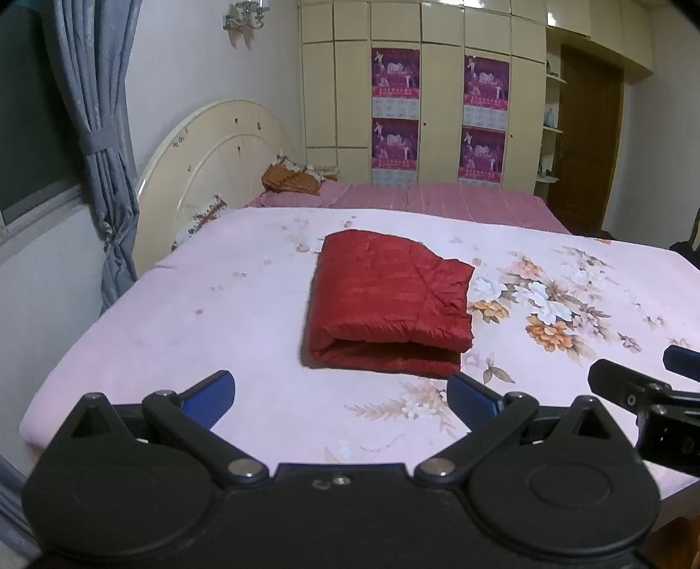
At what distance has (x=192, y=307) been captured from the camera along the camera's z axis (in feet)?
1.758

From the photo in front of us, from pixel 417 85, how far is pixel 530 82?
3.224 ft

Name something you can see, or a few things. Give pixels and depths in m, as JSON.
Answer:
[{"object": "red quilted garment", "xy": [389, 301], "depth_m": 0.425}, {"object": "pink floral bed", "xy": [174, 315], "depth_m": 0.513}]

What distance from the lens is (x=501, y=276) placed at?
63.6 cm

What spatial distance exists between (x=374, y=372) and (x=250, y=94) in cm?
186.0

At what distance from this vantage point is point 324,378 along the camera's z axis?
410 millimetres

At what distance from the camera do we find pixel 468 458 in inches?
2.46

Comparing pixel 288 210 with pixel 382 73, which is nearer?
pixel 288 210

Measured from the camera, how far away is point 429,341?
38.9cm

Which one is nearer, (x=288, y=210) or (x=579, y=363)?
(x=579, y=363)

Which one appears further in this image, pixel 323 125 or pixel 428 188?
pixel 323 125

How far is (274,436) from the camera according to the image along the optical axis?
335 millimetres

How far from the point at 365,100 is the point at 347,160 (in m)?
0.553

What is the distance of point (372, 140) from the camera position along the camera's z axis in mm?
2497

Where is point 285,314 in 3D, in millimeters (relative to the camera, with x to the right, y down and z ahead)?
(-99, 28, 525)

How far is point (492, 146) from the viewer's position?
7.677ft

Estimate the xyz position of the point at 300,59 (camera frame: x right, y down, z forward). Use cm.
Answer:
(-36.9, -195.1, 213.8)

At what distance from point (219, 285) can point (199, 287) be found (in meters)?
0.041
